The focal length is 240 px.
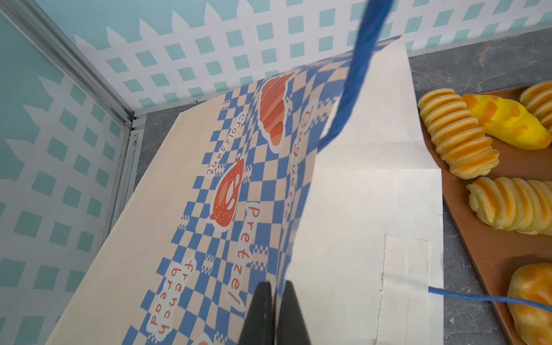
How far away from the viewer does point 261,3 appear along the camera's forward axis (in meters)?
0.400

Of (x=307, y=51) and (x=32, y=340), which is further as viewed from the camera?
(x=307, y=51)

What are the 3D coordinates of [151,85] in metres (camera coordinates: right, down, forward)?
(-0.272, -0.178, 0.505)

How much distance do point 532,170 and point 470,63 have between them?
0.737 feet

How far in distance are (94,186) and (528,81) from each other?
82.8cm

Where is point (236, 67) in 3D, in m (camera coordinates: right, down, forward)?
(-0.085, -0.211, 0.496)

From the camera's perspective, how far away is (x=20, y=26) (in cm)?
34.7

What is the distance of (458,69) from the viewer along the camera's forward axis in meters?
0.456

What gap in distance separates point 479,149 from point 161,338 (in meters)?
0.432

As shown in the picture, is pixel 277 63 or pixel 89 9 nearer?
pixel 89 9

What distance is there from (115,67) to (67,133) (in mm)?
148

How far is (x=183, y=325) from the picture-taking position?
0.161 m

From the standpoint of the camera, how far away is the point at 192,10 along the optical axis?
39.4cm

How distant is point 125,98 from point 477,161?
26.33 inches

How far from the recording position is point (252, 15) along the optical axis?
1.359 ft

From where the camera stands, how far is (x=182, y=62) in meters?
0.471

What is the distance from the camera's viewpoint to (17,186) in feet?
1.060

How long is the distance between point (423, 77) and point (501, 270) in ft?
1.075

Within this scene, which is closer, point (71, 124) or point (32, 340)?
point (32, 340)

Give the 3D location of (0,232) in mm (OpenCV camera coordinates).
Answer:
(-349, 70, 298)

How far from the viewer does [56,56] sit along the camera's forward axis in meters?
0.392

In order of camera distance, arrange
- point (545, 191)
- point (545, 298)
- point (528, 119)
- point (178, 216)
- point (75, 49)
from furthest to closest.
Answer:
point (75, 49)
point (528, 119)
point (545, 191)
point (545, 298)
point (178, 216)

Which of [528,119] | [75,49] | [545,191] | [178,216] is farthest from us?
[75,49]
